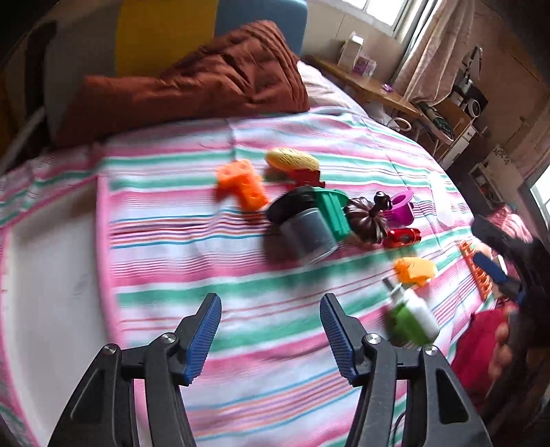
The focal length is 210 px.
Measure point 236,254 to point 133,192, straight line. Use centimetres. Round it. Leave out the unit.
14
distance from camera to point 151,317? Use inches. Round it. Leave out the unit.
6
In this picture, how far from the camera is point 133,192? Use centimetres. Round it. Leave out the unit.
20
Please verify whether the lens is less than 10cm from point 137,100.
No.
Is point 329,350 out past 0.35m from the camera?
No.
